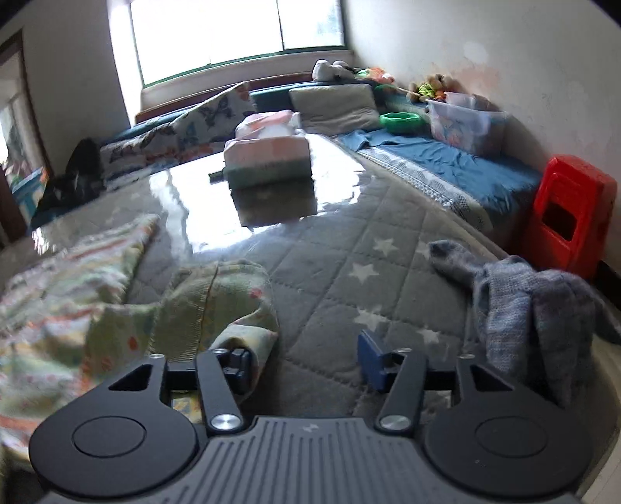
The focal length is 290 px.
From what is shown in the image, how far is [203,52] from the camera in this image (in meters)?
2.02

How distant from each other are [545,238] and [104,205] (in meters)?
1.45

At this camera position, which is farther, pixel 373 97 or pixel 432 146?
pixel 373 97

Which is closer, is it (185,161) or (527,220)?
(527,220)

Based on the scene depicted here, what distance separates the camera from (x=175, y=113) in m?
1.69

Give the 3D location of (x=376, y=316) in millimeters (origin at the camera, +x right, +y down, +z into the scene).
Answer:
(44, 33, 186)

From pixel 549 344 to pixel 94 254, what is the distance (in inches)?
17.66

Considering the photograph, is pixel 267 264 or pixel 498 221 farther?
pixel 498 221

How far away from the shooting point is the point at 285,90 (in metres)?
1.76

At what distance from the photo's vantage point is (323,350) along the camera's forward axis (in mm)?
171

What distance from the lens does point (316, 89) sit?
1737 millimetres

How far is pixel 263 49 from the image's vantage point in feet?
7.14

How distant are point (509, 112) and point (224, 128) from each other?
1736mm

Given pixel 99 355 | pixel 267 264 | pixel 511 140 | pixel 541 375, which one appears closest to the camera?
pixel 541 375

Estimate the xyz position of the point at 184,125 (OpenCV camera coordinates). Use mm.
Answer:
(-815, -927, 1585)

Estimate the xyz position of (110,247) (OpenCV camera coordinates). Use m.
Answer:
(-0.255, -0.026, 0.304)

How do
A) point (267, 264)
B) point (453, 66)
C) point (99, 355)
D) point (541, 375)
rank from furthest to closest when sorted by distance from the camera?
point (453, 66)
point (267, 264)
point (99, 355)
point (541, 375)

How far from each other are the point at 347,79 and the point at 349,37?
100.8cm

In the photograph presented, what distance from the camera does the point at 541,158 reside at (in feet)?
3.44

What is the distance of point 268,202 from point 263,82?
2.25 metres

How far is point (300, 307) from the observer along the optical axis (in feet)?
0.66

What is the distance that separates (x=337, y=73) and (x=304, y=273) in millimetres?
2191

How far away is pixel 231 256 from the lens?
0.26 m
